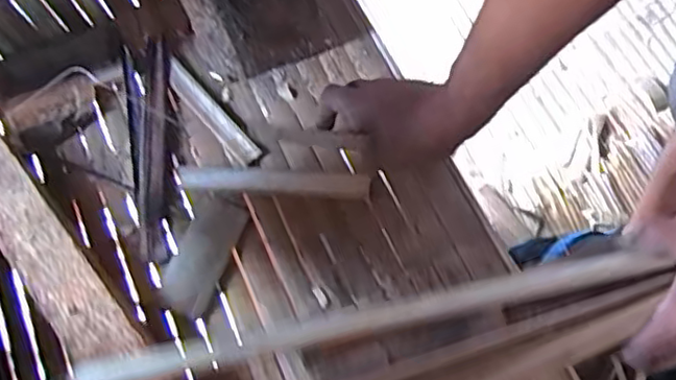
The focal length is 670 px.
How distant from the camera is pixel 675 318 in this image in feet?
1.303

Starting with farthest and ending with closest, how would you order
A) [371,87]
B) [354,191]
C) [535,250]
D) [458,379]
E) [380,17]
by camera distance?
[380,17]
[535,250]
[354,191]
[371,87]
[458,379]

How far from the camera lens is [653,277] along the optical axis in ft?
1.385

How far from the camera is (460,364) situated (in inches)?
15.93

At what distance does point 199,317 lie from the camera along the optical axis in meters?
0.554

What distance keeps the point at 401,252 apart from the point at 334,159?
10.4cm

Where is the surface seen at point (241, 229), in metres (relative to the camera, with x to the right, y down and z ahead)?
(-0.085, 0.034, 0.593)

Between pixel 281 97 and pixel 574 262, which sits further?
pixel 281 97

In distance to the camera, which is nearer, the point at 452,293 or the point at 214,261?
the point at 452,293

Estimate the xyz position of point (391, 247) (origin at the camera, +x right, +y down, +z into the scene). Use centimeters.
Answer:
(4.6, 5.0, 58.1)

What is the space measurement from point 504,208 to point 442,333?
0.680m

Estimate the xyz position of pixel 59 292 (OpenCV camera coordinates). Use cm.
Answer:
(-22.2, 8.2, 53.8)

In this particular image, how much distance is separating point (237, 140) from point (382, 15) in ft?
2.666

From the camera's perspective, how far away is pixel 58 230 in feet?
1.847

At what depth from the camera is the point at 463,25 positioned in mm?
1379

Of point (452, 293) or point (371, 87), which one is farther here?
point (371, 87)

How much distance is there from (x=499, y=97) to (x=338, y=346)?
0.661ft

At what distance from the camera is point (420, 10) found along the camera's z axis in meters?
1.365

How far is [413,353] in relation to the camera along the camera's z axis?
0.400 m

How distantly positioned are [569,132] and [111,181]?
0.756 m

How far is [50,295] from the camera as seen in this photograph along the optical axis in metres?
0.535

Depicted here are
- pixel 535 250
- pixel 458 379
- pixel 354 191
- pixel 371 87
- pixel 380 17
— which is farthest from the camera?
pixel 380 17

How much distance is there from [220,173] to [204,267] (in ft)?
0.297
